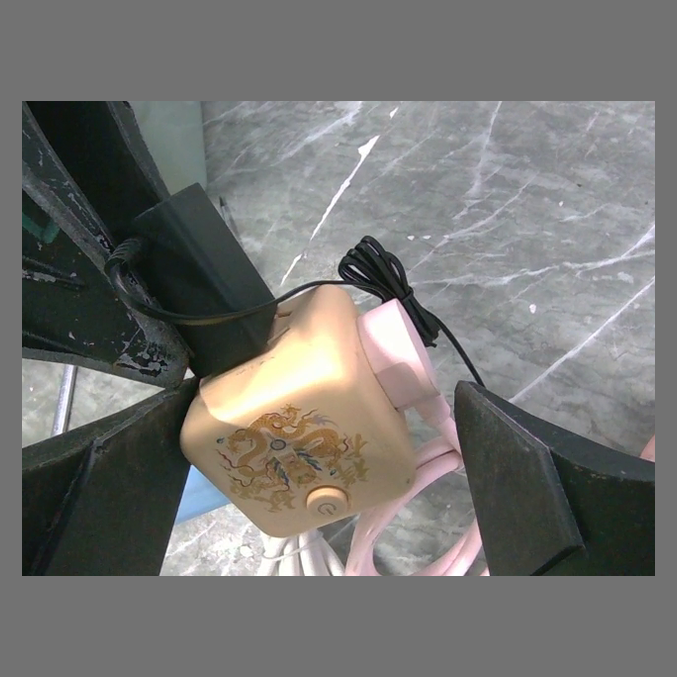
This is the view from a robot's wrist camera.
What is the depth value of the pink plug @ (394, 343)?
0.131m
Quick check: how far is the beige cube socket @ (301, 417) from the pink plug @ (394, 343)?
0.037m
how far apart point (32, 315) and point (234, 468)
0.067m
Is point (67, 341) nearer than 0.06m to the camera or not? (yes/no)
no
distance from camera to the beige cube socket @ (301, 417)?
0.113m
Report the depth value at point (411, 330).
0.138m
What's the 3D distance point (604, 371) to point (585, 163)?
0.141m
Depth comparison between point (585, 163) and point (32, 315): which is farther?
point (585, 163)
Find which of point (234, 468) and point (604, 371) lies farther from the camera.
point (604, 371)
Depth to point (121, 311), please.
0.114m
